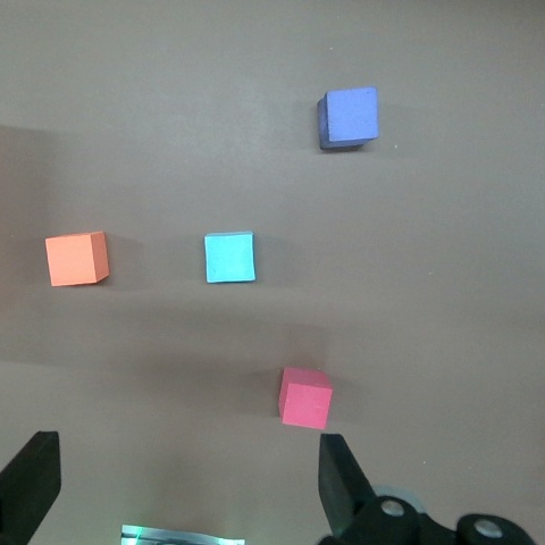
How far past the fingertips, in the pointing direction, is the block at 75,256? 40.3 cm.
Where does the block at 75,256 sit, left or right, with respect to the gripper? Left.
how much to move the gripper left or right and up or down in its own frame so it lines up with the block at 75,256 Left: 17.4 cm; up: 5.4 cm.
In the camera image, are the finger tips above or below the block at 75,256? Below.
